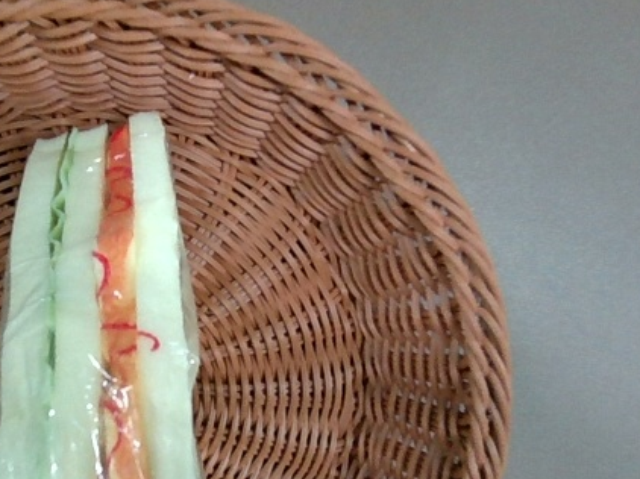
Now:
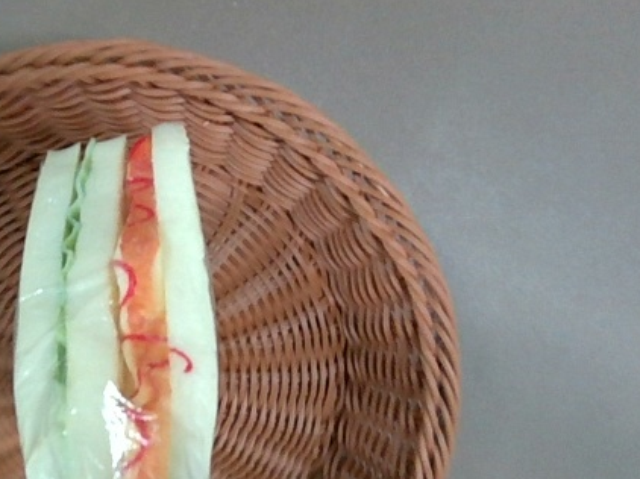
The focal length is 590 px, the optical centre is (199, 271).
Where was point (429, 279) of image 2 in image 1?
[471, 253]
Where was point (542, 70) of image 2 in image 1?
[565, 17]
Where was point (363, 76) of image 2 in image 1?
[365, 30]
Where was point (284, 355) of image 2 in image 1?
[292, 360]
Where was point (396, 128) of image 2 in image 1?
[406, 88]
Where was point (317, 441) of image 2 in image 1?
[335, 461]
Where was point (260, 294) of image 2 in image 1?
[260, 288]
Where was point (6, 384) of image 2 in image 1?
out of view
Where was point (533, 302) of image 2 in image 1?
[569, 284]
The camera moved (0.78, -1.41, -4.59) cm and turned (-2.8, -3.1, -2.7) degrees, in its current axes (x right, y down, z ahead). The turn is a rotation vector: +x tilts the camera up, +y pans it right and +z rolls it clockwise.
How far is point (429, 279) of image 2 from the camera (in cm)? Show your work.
In image 1: (471, 253)
Lens distortion: small
With the camera's turn undone = (471, 253) rotated by (2.8, 3.1, 2.7) degrees = (513, 237)
Disparity in x = 513 − 429 = 84 px
Pixels from centre = 513 − 199 = 314 px
Depth = (focal length × move right − pixels from centre × move ahead) / disparity = (590 × 0.78 − 314 × (-4.59)) / 84 = (460.2 − (-1441.26)) / 84 = 1901.46 / 84 = 22.6 cm
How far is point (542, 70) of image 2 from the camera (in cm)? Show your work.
In image 1: (565, 17)
Lens distortion: small
With the camera's turn undone = (565, 17) rotated by (2.8, 3.1, 2.7) degrees = (633, -9)
Disparity in x = 633 − 542 = 91 px
Pixels from centre = 633 − 199 = 434 px
Depth = (focal length × move right − pixels from centre × move ahead) / disparity = (590 × 0.78 − 434 × (-4.59)) / 91 = (460.2 − (-1992.06)) / 91 = 2452.26 / 91 = 26.9 cm
